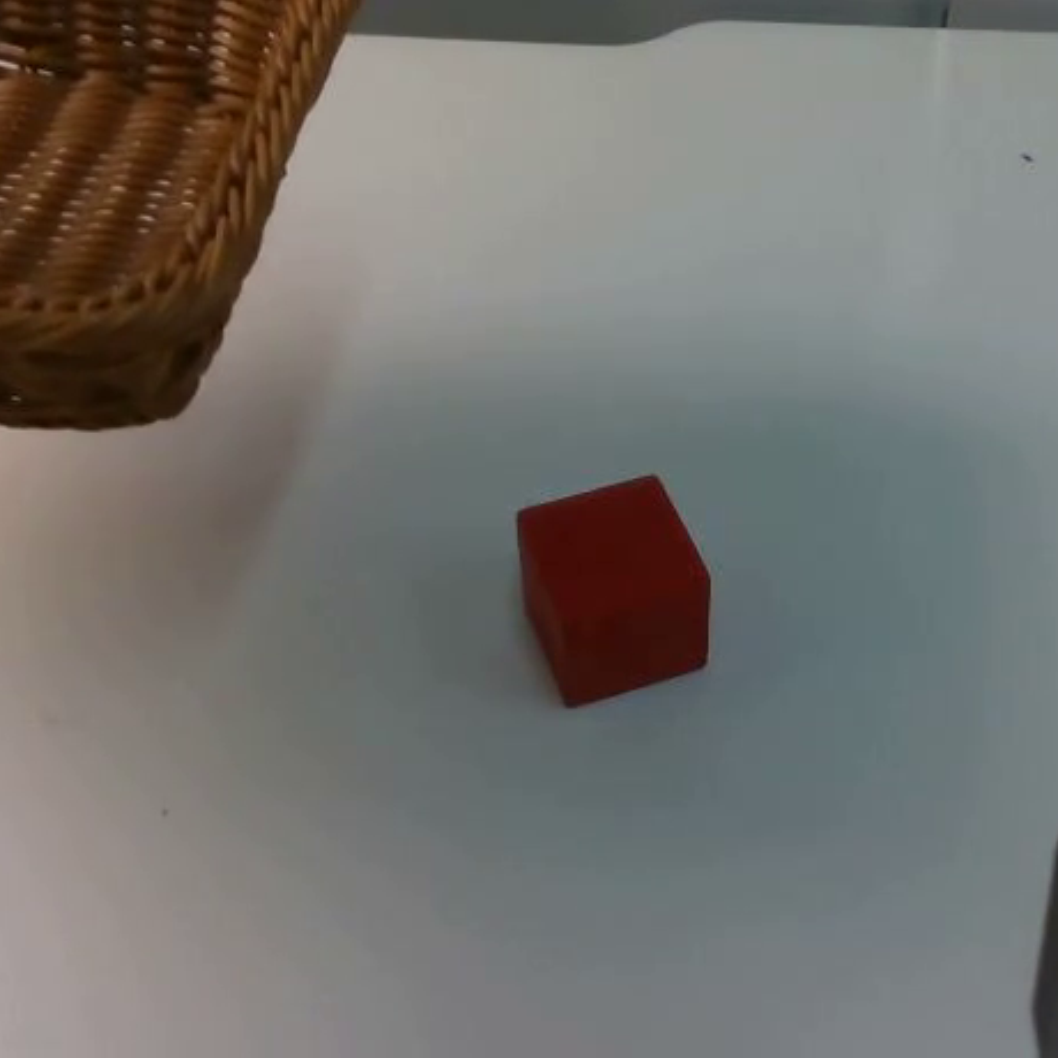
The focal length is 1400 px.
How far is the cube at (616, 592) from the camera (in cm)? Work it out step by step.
Real size ~ 6.7 cm
Endpoints: (588, 492), (643, 686)
Size in pixels = sqrt((643 - 588)**2 + (686 - 492)**2) = 202 px
Distance = focal length * real size / size in pixels = 1400 * 6.7 / 202 = 46.4 cm
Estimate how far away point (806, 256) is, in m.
0.626
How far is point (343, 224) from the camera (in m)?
0.642
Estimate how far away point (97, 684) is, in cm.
46.9
